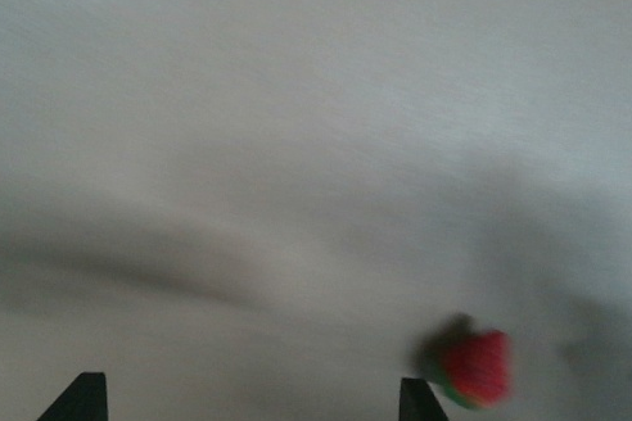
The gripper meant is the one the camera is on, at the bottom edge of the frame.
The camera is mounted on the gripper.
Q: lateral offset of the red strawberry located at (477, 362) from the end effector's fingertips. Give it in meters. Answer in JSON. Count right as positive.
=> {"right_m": 0.101}
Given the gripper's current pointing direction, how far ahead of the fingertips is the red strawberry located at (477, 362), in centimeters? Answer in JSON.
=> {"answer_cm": 6.9}
